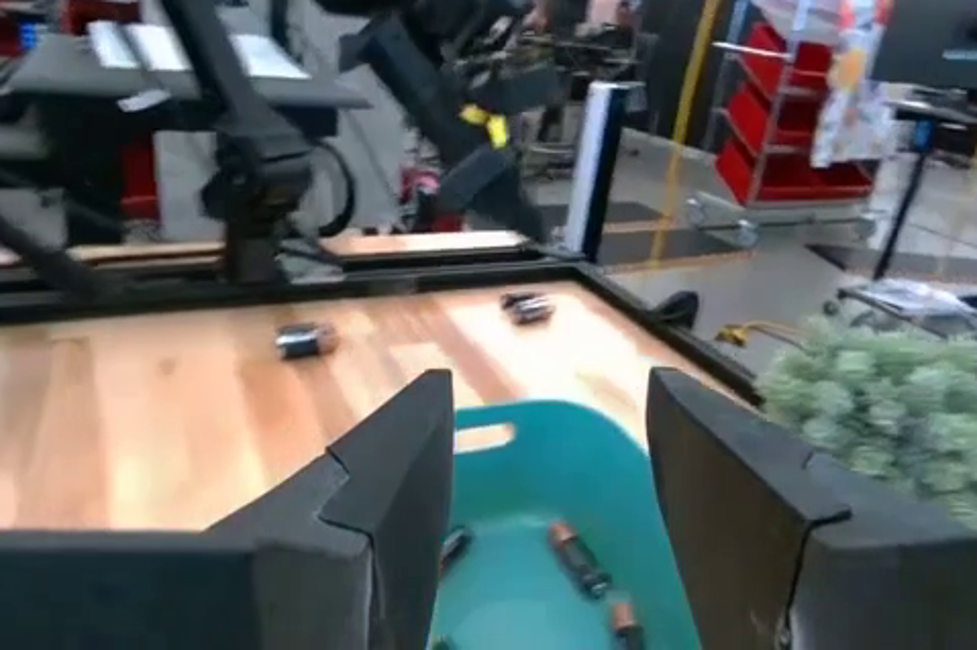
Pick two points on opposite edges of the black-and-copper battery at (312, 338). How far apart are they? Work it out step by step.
True size ≈ 5.1 cm
Edge pixels: (276, 344), (337, 335)
Size in the image = √((337 - 276)² + (344 - 335)²) = 62 px
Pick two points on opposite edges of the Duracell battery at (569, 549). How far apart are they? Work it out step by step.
True size ≈ 4.9 cm
Edge pixels: (551, 524), (603, 594)
Size in the image = √((603 - 551)² + (594 - 524)²) = 87 px
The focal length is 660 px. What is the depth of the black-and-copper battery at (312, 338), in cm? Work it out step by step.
Depth = focal length · true size / size in the image = 660 · 5.1 / 62 = 54.3 cm
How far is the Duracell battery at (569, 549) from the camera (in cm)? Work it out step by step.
Depth = focal length · true size / size in the image = 660 · 4.9 / 87 = 37.2 cm
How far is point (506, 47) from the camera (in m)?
0.502
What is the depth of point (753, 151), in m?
3.720
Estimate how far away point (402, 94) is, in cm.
49.9
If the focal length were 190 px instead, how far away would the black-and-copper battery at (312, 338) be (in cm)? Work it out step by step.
Depth = focal length · true size / size in the image = 190 · 5.1 / 62 = 15.6 cm
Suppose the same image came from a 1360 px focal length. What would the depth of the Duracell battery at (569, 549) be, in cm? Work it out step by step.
Depth = focal length · true size / size in the image = 1360 · 4.9 / 87 = 76.6 cm
